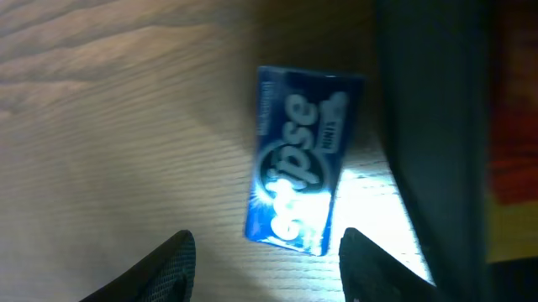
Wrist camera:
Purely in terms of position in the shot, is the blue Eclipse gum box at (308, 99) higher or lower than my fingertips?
higher

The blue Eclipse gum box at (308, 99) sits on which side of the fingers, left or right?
right

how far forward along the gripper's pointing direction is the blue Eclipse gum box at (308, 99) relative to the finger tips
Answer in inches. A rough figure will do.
1 inch

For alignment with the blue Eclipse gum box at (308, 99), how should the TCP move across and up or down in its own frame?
15 mm right, 47 mm up

